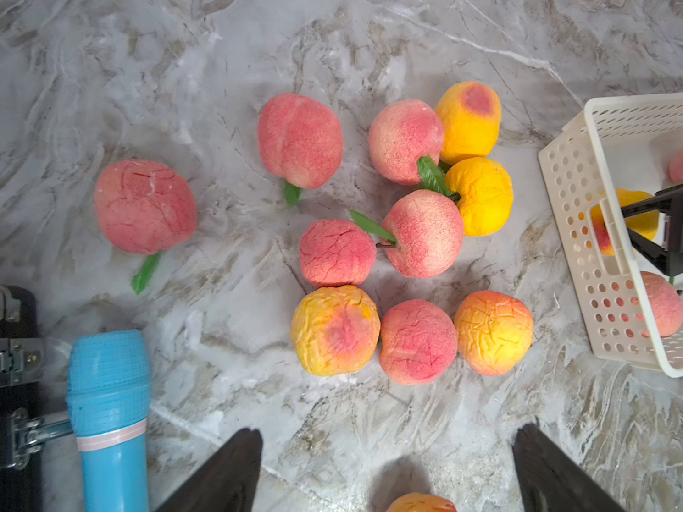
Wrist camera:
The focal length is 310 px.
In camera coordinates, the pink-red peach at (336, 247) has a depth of 9.4 inches.
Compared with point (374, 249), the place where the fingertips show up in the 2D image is lower.
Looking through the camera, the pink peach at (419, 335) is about 9.4 inches away.
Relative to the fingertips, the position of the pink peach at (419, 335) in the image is higher.
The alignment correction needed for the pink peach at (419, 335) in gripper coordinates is 1.0 inches to the right and 2.5 inches down.
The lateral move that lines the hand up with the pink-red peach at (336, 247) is 1.6 inches to the left.
